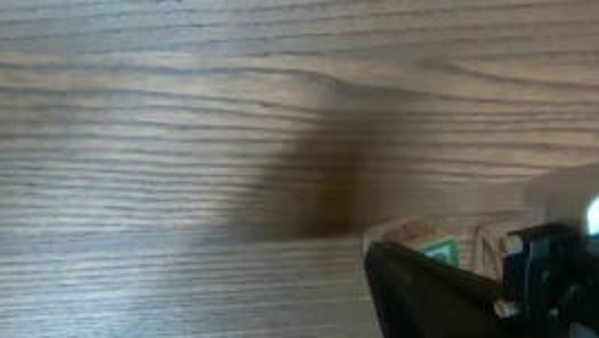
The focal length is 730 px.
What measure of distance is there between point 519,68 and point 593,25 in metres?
0.04

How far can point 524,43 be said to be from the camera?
350mm

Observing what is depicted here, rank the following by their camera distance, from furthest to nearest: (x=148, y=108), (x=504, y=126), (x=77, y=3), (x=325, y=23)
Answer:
(x=504, y=126) → (x=325, y=23) → (x=148, y=108) → (x=77, y=3)

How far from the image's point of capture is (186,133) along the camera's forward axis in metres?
0.29

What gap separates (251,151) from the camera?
30.6 cm

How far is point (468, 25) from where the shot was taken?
33.4cm

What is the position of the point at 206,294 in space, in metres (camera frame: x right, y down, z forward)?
(-0.041, 0.055, 0.318)

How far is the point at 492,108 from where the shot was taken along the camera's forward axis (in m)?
0.35

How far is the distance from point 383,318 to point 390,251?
0.091 ft

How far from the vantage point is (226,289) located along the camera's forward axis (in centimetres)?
32.2

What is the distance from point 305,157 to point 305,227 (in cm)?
3.3

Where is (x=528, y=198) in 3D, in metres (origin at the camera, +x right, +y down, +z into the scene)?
(0.065, 0.008, 0.220)

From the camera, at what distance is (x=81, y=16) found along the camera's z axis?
0.851 ft

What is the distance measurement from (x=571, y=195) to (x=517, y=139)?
0.531 ft

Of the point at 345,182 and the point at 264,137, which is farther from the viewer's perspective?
the point at 345,182

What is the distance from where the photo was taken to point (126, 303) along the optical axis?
11.92 inches

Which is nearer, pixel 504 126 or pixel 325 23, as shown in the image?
pixel 325 23

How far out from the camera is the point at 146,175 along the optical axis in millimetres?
289

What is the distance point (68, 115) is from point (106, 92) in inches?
0.66

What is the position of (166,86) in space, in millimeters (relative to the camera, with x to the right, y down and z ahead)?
(-53, -33, 282)

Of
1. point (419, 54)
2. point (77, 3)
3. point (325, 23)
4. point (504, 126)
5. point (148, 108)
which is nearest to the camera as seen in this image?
point (77, 3)

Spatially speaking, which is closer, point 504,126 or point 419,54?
point 419,54

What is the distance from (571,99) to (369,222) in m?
0.12
